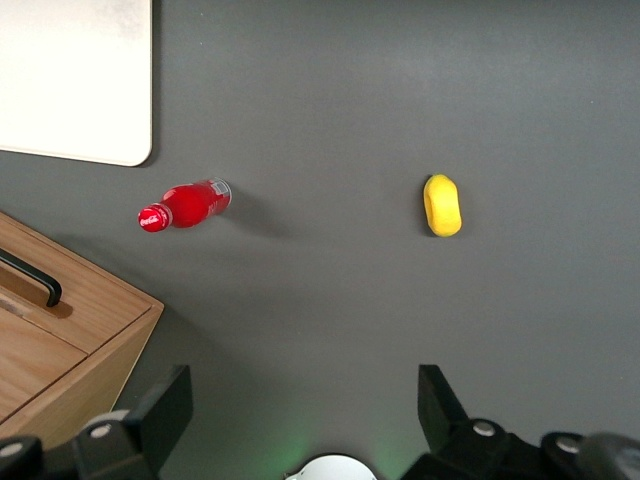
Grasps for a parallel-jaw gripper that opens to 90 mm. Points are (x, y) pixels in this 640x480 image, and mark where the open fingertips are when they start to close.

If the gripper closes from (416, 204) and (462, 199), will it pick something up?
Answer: Yes

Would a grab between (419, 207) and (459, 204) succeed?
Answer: Yes

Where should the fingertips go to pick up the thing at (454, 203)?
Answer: [[418, 208], [460, 202]]

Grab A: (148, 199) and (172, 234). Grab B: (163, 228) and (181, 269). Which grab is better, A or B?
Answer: A

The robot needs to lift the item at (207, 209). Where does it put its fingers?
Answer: [[160, 191], [180, 232]]

